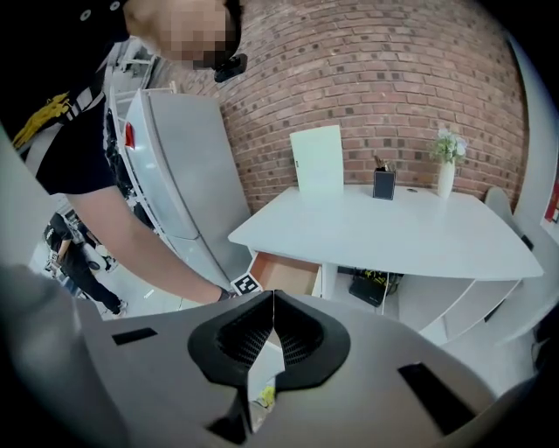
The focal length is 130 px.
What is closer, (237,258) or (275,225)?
(275,225)

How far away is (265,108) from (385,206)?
2.791 ft

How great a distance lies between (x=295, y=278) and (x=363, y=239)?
0.34m

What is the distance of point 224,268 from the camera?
869mm

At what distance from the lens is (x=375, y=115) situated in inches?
18.37

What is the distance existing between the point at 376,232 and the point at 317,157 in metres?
0.46

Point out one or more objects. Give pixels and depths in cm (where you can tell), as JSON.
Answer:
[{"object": "vase", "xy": [445, 171]}, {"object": "pale board", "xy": [317, 163], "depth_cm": 62.6}, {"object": "grey fridge", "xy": [189, 184], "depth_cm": 61.7}, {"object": "open drawer", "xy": [288, 273], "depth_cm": 58.6}]

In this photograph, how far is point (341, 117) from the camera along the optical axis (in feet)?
1.79

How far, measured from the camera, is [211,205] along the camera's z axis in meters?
0.77

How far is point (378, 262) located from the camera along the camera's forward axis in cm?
26.2

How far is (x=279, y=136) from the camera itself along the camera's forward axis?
0.74 metres

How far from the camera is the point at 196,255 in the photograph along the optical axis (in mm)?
811

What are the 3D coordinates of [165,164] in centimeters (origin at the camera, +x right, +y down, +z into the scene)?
(-54.0, -27.7, 48.6)

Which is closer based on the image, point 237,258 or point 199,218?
point 199,218

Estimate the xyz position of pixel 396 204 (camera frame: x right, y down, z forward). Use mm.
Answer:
(482, -76, 430)

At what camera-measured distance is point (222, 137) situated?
77.8 cm

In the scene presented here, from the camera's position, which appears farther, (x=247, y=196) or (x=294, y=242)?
(x=247, y=196)

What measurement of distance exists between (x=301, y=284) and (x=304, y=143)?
66.8cm
